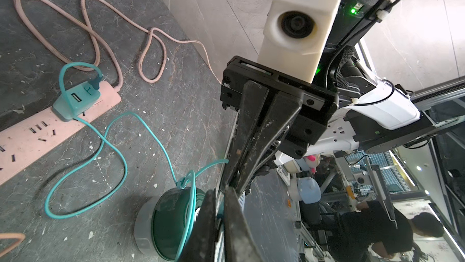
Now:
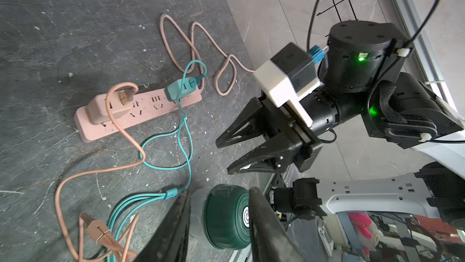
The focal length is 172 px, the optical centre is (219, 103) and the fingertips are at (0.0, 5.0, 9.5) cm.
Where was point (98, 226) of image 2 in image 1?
out of view
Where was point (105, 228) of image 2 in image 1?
out of view
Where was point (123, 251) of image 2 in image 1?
out of view
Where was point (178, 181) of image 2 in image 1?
[115, 207]
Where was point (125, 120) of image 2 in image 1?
out of view
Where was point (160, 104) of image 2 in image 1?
[49, 131]
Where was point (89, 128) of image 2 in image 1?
out of view
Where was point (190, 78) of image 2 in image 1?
[85, 84]
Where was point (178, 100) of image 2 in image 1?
[82, 115]
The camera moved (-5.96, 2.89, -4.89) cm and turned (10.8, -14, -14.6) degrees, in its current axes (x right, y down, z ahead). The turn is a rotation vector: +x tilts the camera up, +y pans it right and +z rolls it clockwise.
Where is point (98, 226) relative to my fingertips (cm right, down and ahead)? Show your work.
Same point in image 1: out of view, so can't triangulate
Depth ≈ 19.0 cm
Right of the camera ≈ -13.5 cm
Down from the camera ≈ 12.8 cm
Offset = (right, down, depth) - fingertips = (-13.5, 12.8, 19.0) - (0.0, 5.0, 9.5) = (-13.5, 7.8, 9.5) cm
Is that point where the fingertips would close? no
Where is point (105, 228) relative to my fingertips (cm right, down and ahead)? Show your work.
Same point in image 1: out of view, so can't triangulate
Depth ≈ 19.2 cm
Right of the camera ≈ -12.7 cm
Down from the camera ≈ 13.1 cm
Offset = (right, down, depth) - fingertips = (-12.7, 13.1, 19.2) - (0.0, 5.0, 9.5) = (-12.7, 8.1, 9.7) cm
Is that point where the fingertips would close? no
